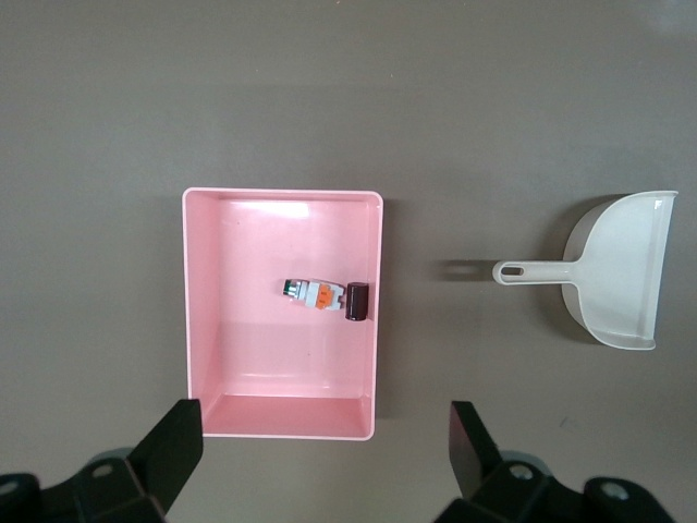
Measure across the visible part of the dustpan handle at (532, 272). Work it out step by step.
True size ≈ 11.2 cm
Edges: (492, 272), (571, 272)
Size in pixels = 571 − 492 = 79 px
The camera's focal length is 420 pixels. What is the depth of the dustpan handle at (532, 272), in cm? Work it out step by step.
Depth = focal length × true size ÷ size in pixels = 420 × 11.2 ÷ 79 = 59.5 cm
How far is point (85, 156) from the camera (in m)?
0.595
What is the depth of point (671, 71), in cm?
59.3
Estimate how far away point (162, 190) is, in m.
0.603
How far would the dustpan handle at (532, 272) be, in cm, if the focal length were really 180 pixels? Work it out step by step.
Depth = focal length × true size ÷ size in pixels = 180 × 11.2 ÷ 79 = 25.5 cm
